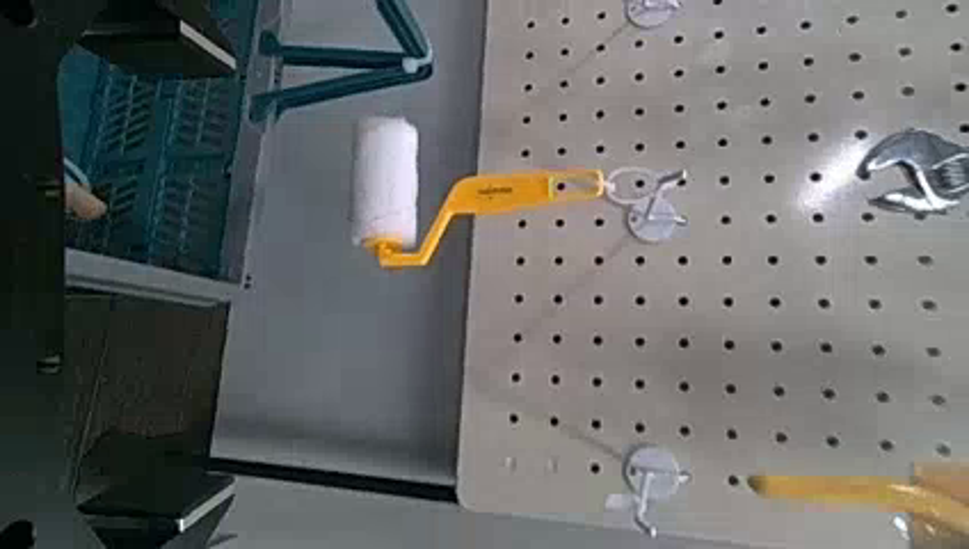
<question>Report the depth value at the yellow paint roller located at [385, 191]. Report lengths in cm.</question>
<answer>29.8</answer>
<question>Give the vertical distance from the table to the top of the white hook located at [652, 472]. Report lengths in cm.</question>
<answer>4.8</answer>
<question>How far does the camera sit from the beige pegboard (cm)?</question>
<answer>32.2</answer>
